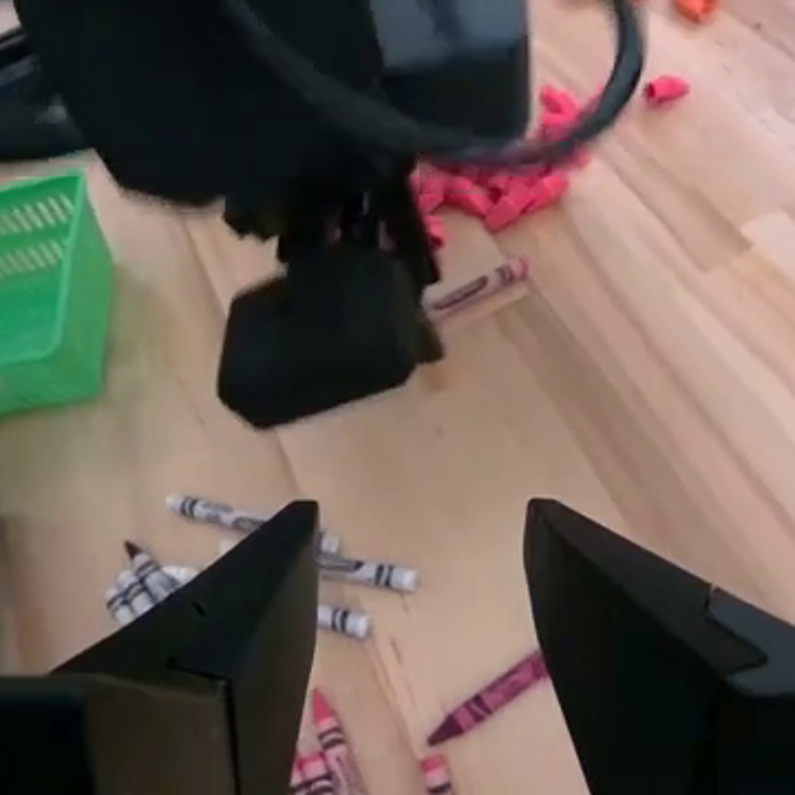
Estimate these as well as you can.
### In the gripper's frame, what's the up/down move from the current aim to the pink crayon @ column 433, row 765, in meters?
0.147 down

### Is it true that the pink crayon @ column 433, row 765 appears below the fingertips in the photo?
yes

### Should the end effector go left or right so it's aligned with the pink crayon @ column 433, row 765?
right

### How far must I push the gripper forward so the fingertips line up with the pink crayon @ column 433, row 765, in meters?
0.090

